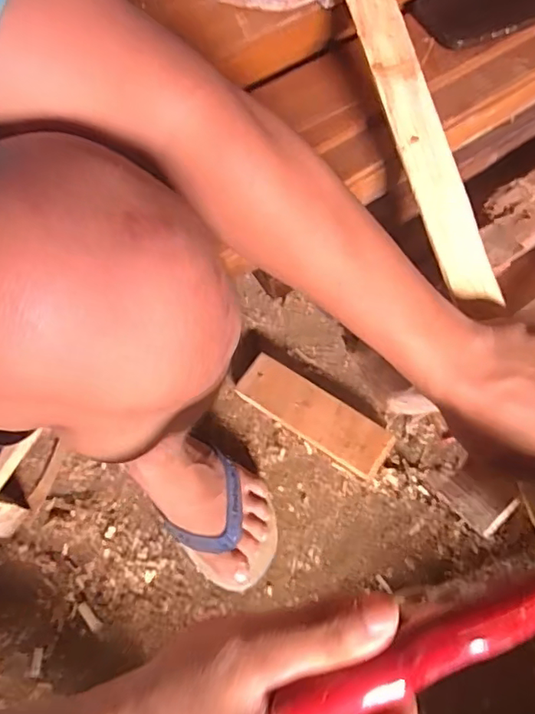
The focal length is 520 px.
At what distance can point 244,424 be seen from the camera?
0.656 m

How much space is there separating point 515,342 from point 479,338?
0.024 meters

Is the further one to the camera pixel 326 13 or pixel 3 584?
pixel 3 584

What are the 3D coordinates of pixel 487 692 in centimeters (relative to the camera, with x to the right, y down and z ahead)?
(20.9, 31.5, 49.2)

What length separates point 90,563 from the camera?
628mm

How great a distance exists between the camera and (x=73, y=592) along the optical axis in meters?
0.617

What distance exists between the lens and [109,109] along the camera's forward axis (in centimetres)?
21.8

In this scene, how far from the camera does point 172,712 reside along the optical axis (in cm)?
19.4

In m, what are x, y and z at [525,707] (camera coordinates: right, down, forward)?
(0.236, 0.318, 0.473)

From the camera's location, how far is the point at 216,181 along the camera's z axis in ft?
0.814

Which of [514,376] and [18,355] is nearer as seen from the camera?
[18,355]

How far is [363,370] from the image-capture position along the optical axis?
46.1 centimetres

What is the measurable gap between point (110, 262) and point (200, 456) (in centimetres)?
41.3

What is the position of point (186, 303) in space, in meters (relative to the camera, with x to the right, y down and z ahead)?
(-0.028, -0.019, 0.186)

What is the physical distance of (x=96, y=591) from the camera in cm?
61.9

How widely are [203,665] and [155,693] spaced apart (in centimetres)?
2.2

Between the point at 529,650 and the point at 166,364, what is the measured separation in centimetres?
49.8

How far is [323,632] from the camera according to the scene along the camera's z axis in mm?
192

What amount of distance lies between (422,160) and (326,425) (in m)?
0.338

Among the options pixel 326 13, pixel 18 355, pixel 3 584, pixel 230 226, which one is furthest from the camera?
pixel 3 584

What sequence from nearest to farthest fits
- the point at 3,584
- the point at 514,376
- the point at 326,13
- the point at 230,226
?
1. the point at 230,226
2. the point at 514,376
3. the point at 326,13
4. the point at 3,584

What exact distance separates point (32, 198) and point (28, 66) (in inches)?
2.69
